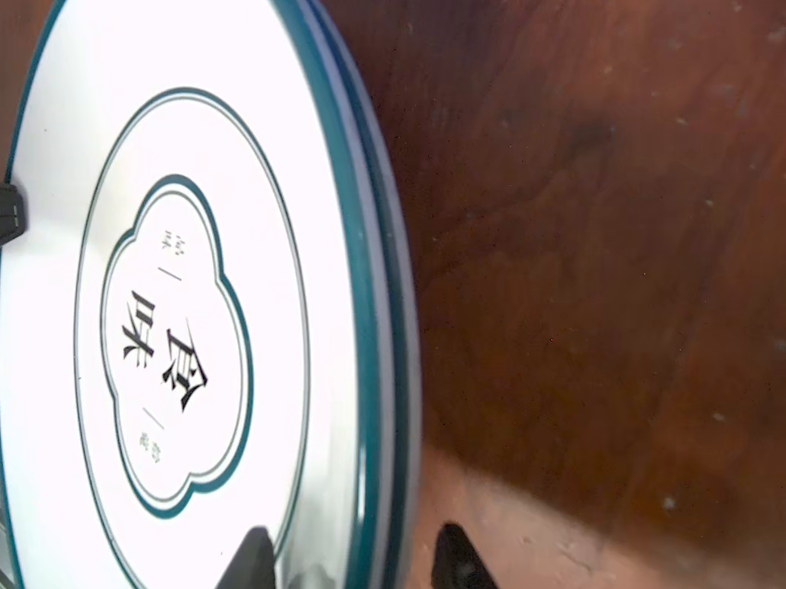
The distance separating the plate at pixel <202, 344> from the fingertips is 7.2 centimetres.
